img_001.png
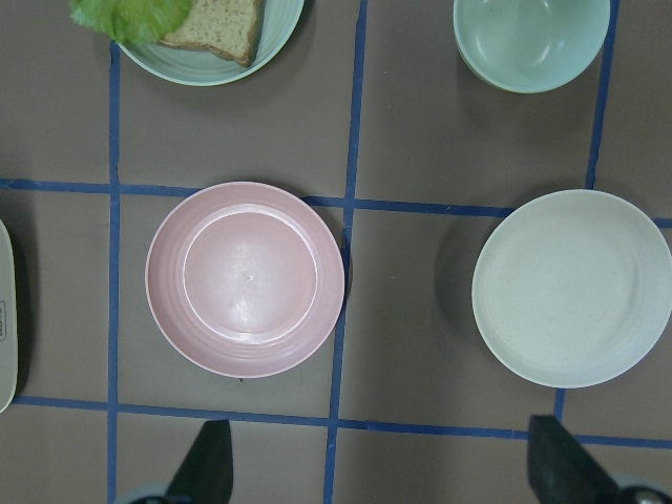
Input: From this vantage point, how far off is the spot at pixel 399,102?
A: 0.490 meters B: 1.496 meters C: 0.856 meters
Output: A
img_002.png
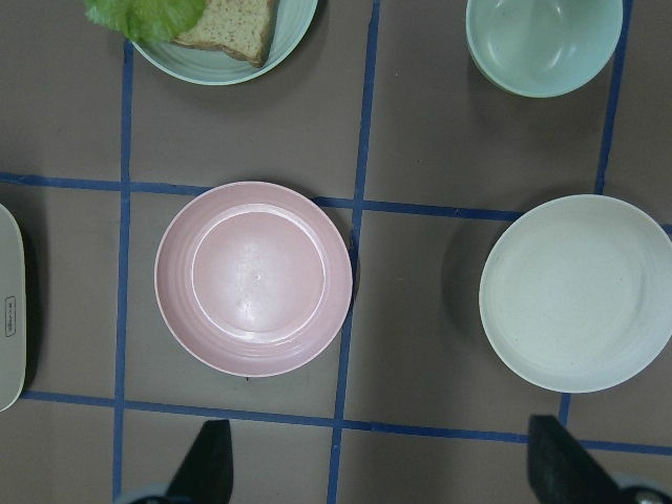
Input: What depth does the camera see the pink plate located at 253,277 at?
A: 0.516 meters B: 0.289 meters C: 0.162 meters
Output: A
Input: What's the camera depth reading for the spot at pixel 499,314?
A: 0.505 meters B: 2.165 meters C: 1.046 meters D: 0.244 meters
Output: A
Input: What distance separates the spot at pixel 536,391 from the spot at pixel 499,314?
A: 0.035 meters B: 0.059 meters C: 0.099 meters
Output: C
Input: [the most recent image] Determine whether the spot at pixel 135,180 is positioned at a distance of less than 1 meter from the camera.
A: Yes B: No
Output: A
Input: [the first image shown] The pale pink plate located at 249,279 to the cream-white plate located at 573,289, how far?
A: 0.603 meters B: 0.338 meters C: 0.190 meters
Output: B
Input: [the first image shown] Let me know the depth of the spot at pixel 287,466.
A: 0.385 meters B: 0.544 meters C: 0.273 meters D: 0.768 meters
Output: B
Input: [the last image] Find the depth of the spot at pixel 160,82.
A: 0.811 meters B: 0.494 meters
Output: B
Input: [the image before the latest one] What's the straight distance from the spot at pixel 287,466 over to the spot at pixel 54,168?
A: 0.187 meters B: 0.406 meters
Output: B
